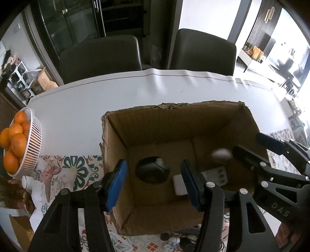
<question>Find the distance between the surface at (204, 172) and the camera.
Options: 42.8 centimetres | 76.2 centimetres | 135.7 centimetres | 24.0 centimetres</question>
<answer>24.0 centimetres</answer>
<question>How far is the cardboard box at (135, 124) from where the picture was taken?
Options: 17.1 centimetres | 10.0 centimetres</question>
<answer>17.1 centimetres</answer>
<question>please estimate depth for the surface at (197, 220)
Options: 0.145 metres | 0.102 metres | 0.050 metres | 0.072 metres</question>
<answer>0.102 metres</answer>
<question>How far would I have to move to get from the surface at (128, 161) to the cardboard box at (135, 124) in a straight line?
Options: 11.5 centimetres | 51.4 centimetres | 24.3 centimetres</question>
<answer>11.5 centimetres</answer>
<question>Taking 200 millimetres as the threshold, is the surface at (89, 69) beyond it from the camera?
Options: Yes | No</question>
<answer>Yes</answer>
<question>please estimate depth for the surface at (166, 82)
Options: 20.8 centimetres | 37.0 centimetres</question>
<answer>37.0 centimetres</answer>
